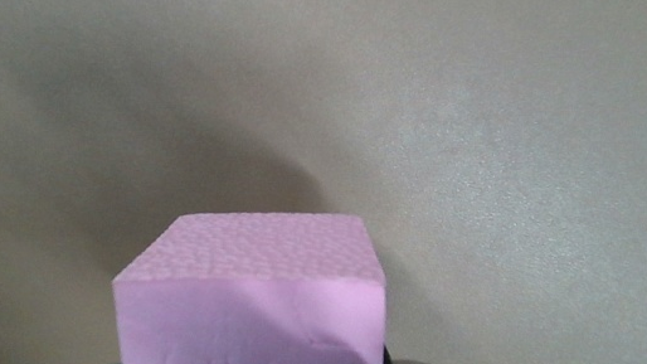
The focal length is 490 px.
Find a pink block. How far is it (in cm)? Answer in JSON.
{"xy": [251, 314], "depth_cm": 10.1}
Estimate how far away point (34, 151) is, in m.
0.207
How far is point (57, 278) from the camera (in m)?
0.212
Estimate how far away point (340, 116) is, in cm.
19.9
